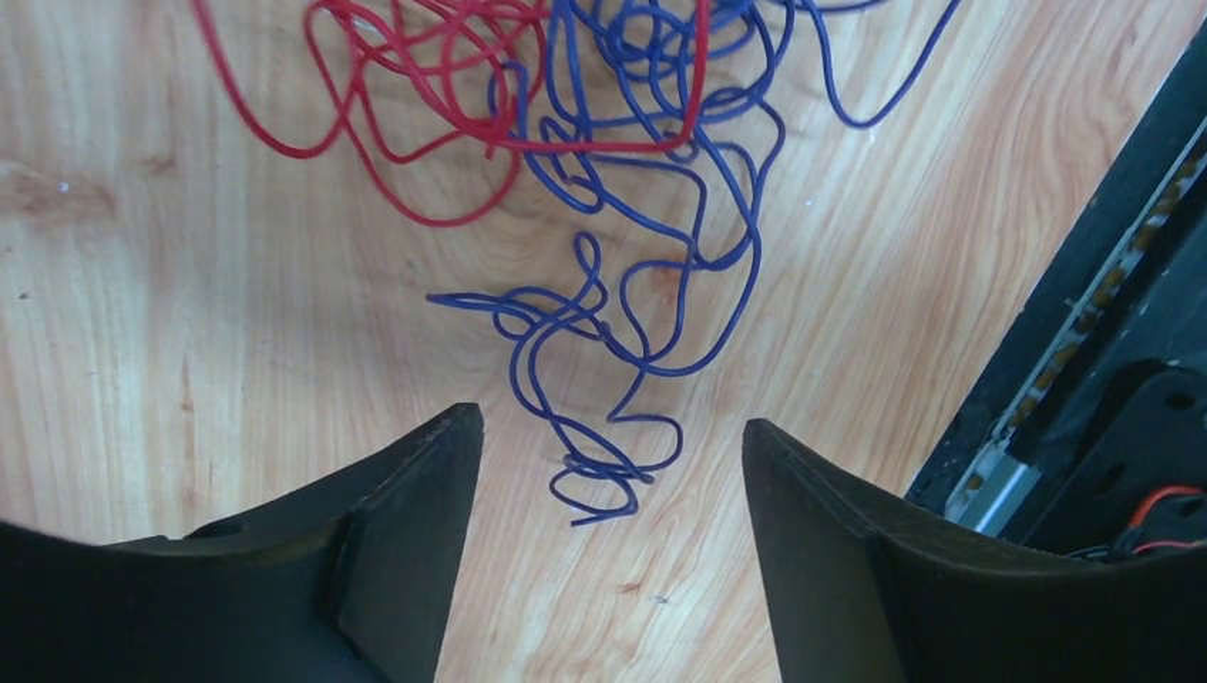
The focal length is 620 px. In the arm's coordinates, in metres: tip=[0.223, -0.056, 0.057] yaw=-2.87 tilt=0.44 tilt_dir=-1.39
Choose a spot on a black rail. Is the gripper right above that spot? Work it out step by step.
Black rail: pixel (1098, 356)
Spot straight below the gripper: (607, 341)
Gap right in the image: about 0.171 m
Gap up in the image: about -0.009 m
Image right, in the arm's axes = (cos(yaw), sin(yaw)) = (cos(-2.87), sin(-2.87)) = (-0.963, -0.268)
Image up, in the arm's axes = (-sin(yaw), cos(yaw)) = (0.268, -0.963)
Move = gap right * image right + gap up * image up = 0.171 * (-0.963, -0.268) + (-0.009) * (0.268, -0.963) = (-0.167, -0.037) m
Target = tip + move = (0.223, -0.056) + (-0.167, -0.037) = (0.056, -0.093) m
Distance to move = sqrt((-0.167)^2 + (-0.037)^2) = 0.171 m
Lined up (within 0.02 m)? 0.171 >= 0.02, so no
